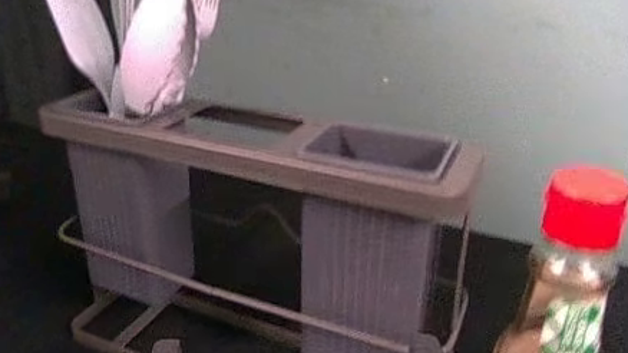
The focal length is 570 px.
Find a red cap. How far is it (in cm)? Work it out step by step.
Pixel: (587, 195)
Edges: (577, 248), (593, 166)
Apparent span = sqrt((593 - 577)**2 + (248 - 166)**2) = 84 px
Physical span ~ 3.5 cm
Depth = focal length * physical span / apparent span = 570 * 3.5 / 84 = 23.8 cm
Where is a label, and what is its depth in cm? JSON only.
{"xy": [569, 336], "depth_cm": 24.9}
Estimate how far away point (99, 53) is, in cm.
33.9
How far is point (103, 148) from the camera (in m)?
0.312
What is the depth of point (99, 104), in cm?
34.5
